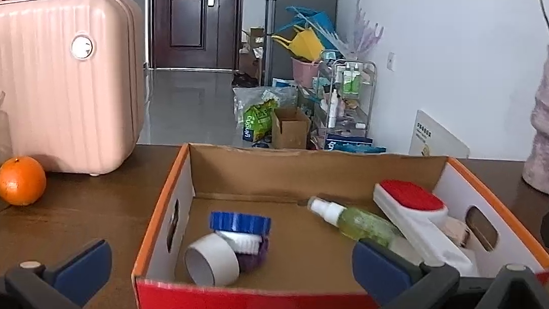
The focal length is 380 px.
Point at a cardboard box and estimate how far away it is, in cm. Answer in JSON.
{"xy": [289, 123], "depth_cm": 225.7}
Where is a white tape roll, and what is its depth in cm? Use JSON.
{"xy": [210, 260], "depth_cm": 28.9}
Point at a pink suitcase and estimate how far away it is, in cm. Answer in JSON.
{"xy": [64, 47], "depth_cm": 40.6}
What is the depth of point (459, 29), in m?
1.132
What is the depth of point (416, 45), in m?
1.499
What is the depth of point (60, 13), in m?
0.389
